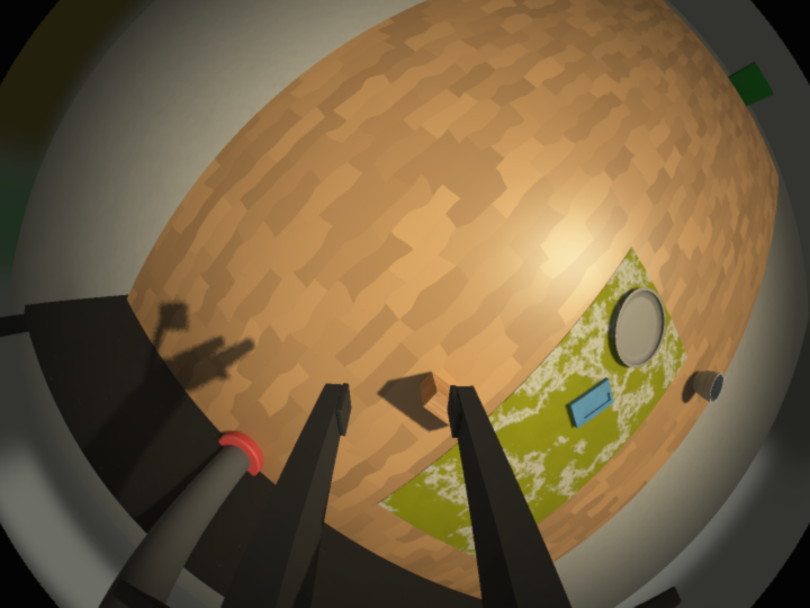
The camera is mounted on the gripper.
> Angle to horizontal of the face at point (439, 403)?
1°
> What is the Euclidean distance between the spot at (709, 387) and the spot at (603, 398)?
0.307 metres
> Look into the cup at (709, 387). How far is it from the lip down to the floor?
0.058 metres
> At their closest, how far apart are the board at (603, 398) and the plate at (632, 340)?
0.038 metres
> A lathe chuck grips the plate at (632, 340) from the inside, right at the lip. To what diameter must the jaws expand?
0.130 metres
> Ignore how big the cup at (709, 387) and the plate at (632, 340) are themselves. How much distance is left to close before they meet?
0.198 metres
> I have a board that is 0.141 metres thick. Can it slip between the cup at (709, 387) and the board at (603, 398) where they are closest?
yes
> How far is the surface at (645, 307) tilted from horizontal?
0°
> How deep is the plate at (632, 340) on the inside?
0.009 metres
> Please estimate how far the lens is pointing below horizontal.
85°
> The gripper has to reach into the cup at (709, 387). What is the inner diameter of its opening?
0.063 metres
